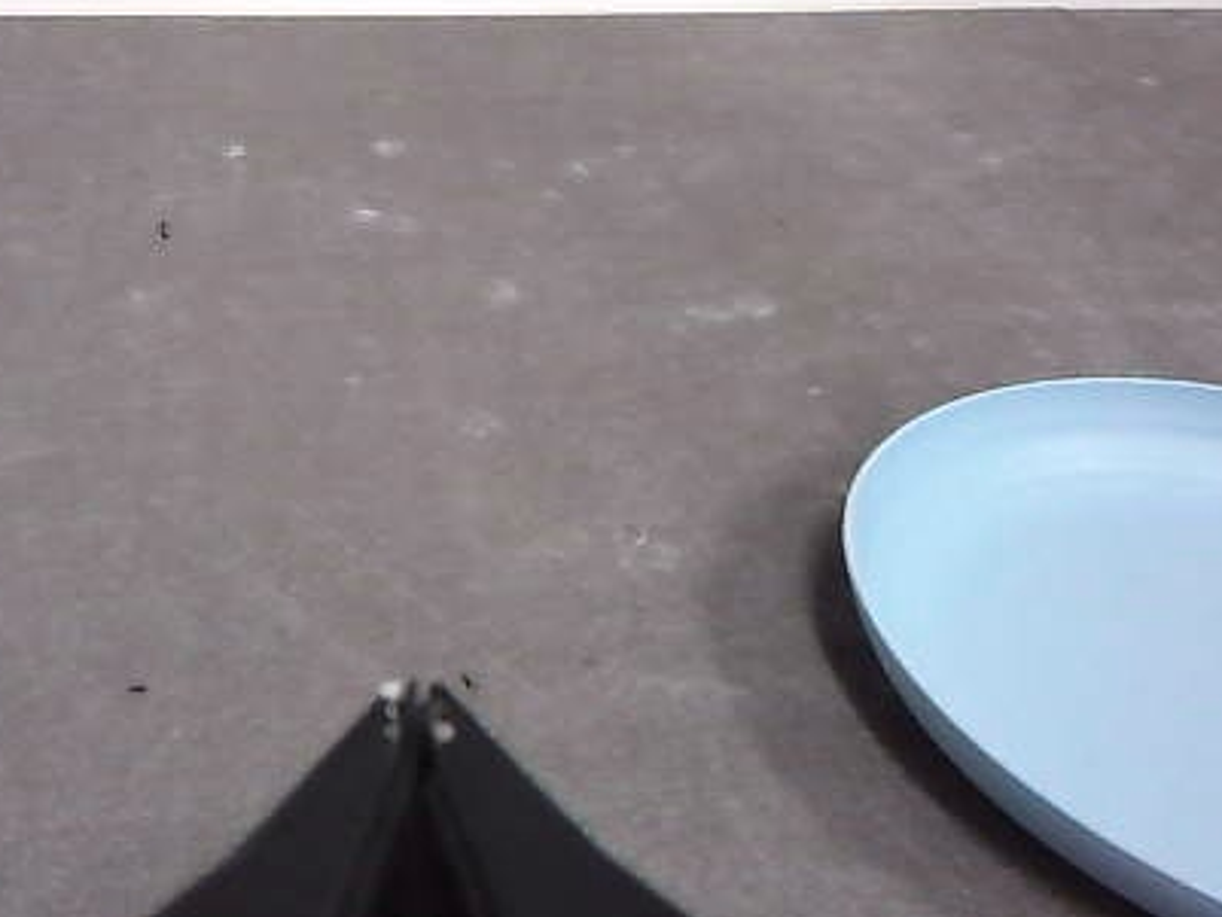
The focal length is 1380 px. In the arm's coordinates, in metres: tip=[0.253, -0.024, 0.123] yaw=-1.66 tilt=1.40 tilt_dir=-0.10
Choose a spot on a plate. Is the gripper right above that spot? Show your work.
Plate: pixel (1141, 638)
Where the gripper would land: below the picture
Error right in the picture ≈ 0.172 m
Error up in the picture ≈ 0.156 m
Picture right, in the arm's axes = (cos(yaw), sin(yaw)) = (cos(-1.66), sin(-1.66)) = (-0.089, -0.996)
Picture up, in the arm's axes = (-sin(yaw), cos(yaw)) = (0.996, -0.089)
Move = error right * picture right + error up * picture up = 0.172 * (-0.089, -0.996) + 0.156 * (0.996, -0.089) = (0.140, -0.185) m
Target = tip + move = (0.253, -0.024) + (0.140, -0.185) = (0.393, -0.209) m
Length of the move = sqrt(0.140^2 + (-0.185)^2) = 0.232 m
Lined up (within 0.02 m)? 0.232 >= 0.02, so no
